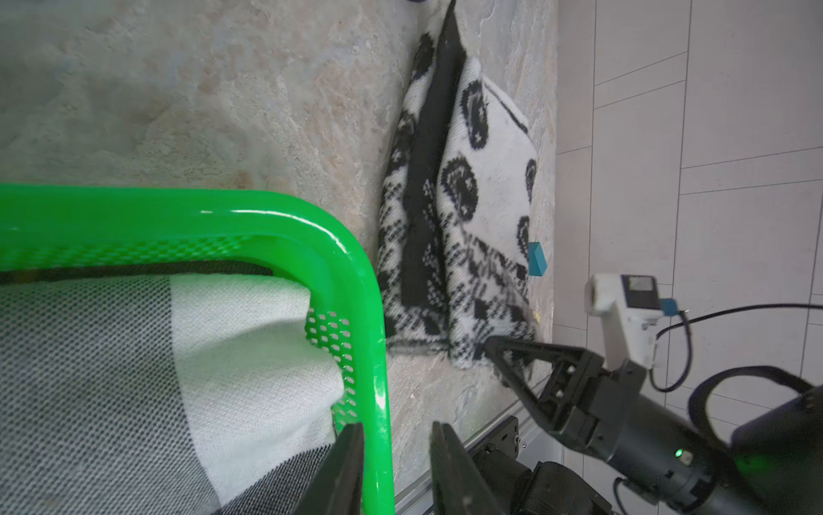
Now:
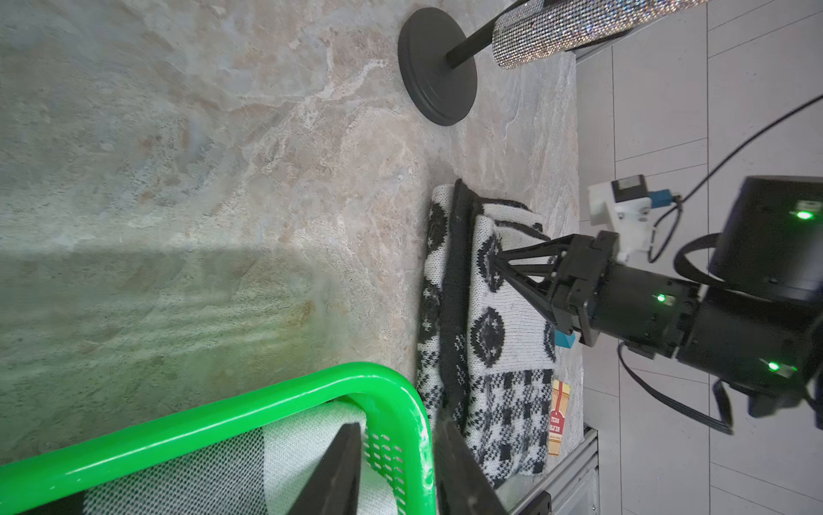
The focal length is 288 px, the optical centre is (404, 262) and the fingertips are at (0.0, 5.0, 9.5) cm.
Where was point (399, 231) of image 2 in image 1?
[356, 114]
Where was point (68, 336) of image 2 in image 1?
out of view
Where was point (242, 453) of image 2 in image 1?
[139, 300]
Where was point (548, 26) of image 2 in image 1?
out of view
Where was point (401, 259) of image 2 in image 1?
[359, 147]
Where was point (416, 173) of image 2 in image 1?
[375, 48]
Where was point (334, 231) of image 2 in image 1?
[273, 94]
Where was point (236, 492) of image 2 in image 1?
[132, 343]
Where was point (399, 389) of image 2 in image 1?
[342, 243]
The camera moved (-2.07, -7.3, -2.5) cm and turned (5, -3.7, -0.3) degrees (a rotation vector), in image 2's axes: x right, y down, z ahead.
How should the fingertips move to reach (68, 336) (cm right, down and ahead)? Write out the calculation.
Match in image 1: out of view, so can't triangulate
Depth ≈ 16.1 cm
Right of the camera ≈ -18.9 cm
Down from the camera ≈ 3.9 cm
Offset = (right, down, depth) - fingertips = (-18.9, 3.9, 16.1) - (0.0, 5.0, 9.5) = (-18.9, -1.1, 6.6) cm
If I closed now, would that point be between the fingertips? no
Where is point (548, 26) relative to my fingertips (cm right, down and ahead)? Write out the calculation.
Match in image 1: out of view, so can't triangulate
Depth ≈ 21.0 cm
Right of the camera ≈ 10.5 cm
Down from the camera ≈ -16.2 cm
Offset = (right, down, depth) - fingertips = (10.5, -16.2, 21.0) - (0.0, 5.0, 9.5) = (10.5, -21.2, 11.5) cm
If I closed now, would that point be between the fingertips? no
